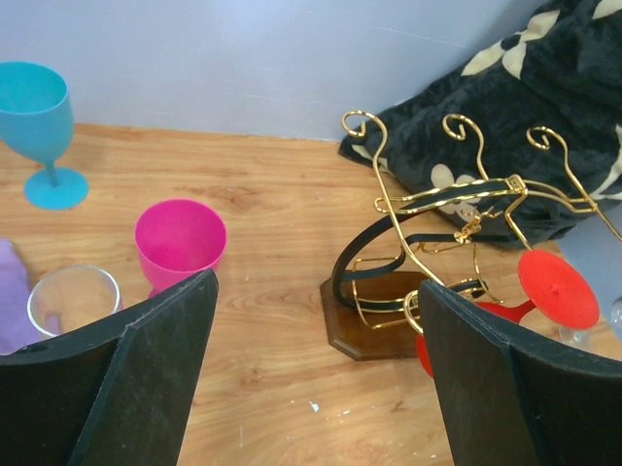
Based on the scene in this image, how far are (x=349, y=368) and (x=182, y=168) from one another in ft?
1.31

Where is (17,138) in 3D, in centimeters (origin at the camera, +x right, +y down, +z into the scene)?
(-32.0, -10.5, 39.9)

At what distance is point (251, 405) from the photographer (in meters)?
0.45

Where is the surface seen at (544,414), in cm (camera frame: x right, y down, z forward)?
(4.0, 3.1, 6.6)

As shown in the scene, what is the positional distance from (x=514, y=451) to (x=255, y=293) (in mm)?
470

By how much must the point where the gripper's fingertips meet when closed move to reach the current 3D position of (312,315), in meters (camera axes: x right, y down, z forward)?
(-0.006, 0.092, 0.388)

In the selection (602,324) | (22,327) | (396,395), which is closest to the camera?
(22,327)

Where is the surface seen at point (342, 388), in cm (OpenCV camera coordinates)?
(3.3, 19.8, 49.1)

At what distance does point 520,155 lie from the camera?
557 mm

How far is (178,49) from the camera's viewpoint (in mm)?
536

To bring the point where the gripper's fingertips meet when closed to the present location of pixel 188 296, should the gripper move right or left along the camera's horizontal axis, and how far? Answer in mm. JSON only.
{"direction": "left", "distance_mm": 40}

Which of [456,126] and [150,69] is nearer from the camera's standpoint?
[150,69]

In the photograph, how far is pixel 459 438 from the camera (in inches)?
4.14

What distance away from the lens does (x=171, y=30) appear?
51.4cm

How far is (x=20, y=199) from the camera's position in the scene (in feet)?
1.62

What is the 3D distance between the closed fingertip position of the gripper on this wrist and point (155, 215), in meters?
0.28

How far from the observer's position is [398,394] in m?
0.51

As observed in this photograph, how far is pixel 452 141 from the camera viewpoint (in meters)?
0.62

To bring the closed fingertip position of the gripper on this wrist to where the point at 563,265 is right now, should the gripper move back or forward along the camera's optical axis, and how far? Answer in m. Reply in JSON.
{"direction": "forward", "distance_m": 0.182}

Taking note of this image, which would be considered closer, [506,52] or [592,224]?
[506,52]

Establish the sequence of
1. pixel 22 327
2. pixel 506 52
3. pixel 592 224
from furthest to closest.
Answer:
pixel 592 224 > pixel 506 52 > pixel 22 327

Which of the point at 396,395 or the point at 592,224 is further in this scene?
the point at 592,224

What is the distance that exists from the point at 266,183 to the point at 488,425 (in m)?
0.59

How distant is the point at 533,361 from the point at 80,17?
1.988 ft

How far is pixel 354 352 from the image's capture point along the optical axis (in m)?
0.51

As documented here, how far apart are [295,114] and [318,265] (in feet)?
0.94

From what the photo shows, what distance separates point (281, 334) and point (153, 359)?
42.3 centimetres
